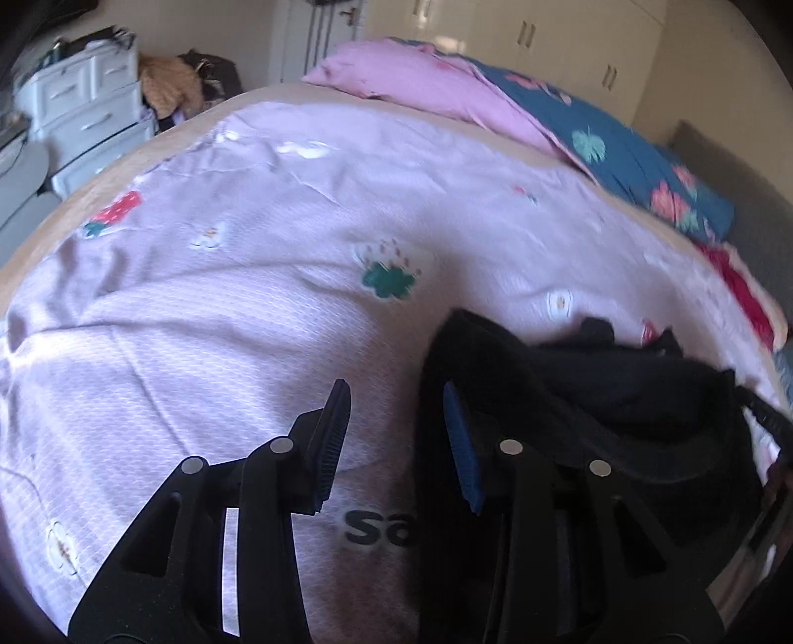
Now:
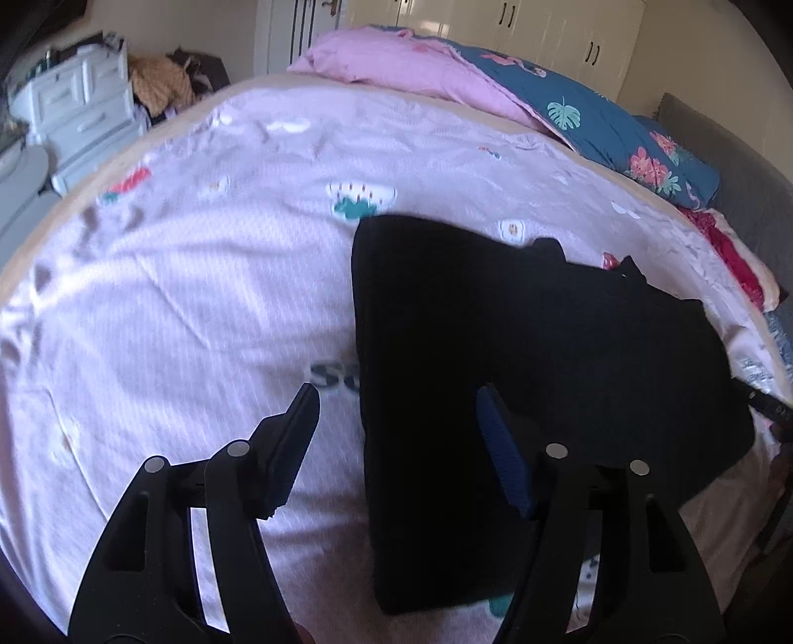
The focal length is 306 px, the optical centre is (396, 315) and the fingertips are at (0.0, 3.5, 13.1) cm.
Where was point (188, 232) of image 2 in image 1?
[176, 303]
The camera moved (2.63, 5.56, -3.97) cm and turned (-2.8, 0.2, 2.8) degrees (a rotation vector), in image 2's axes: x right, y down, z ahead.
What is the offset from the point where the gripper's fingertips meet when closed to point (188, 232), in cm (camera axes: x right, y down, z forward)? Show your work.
Same point in image 1: (176, 303)
Lens distortion: too large to triangulate
Depth by eye ~ 18.8 cm
Right of the camera ~ -15.9 cm
Down from the camera ~ -6.3 cm
From the fingertips = (right, down, depth) - fingertips = (-15.9, -6.3, 18.8) - (0.0, 3.5, 13.1) = (-15.9, -9.8, 5.7) cm
Between the fingers? no
